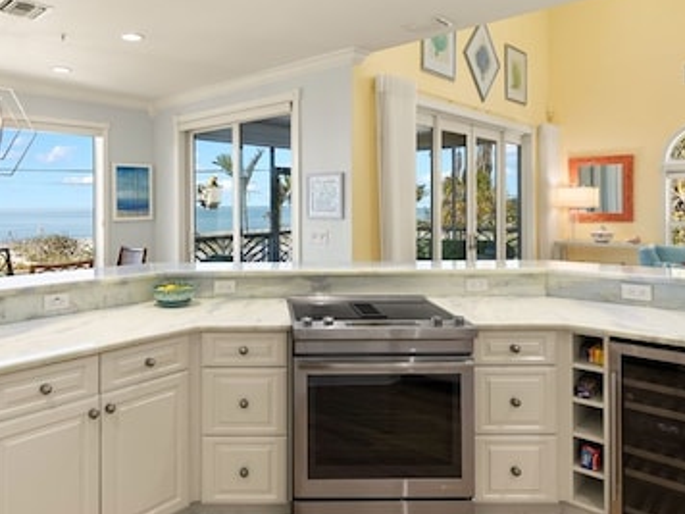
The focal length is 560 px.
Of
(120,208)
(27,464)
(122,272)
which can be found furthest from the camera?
(120,208)

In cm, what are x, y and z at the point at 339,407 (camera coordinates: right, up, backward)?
(-3, -63, -245)

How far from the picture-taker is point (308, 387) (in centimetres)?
242

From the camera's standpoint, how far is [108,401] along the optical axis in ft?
6.78

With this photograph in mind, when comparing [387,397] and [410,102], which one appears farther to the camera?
[410,102]

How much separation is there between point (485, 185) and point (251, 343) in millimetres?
4855

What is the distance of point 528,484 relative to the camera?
269cm

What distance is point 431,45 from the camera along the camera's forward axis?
556 cm

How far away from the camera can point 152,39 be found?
3874mm

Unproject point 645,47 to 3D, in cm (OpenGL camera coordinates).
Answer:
(388, 277, -784)

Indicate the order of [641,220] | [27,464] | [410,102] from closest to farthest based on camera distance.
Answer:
[27,464] → [410,102] → [641,220]

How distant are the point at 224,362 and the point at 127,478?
59 cm

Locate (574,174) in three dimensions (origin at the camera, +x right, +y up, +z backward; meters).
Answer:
(3.17, 1.19, -8.40)

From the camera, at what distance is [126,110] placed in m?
5.98

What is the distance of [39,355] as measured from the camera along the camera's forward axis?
186cm

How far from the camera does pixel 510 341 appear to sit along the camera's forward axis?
263 cm

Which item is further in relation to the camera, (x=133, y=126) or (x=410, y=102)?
(x=133, y=126)

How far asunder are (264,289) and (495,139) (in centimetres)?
477

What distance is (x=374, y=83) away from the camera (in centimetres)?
475

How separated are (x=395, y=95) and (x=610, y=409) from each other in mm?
2998

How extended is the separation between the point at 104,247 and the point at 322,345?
172 inches

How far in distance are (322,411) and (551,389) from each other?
101cm

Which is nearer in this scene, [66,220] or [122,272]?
[122,272]
